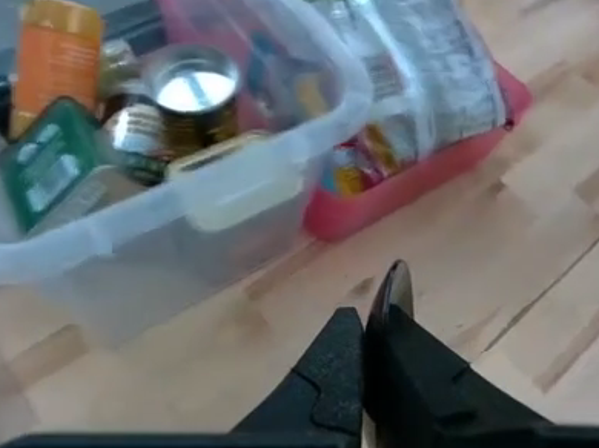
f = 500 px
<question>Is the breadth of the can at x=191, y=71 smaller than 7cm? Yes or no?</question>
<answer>yes</answer>
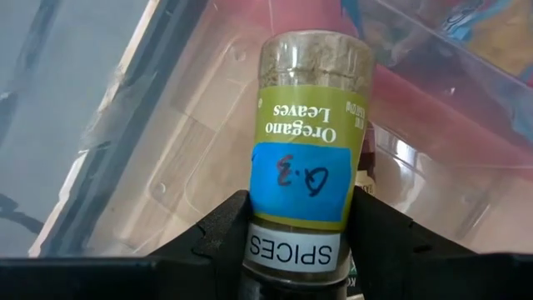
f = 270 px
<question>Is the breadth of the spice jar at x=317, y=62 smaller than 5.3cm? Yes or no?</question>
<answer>yes</answer>
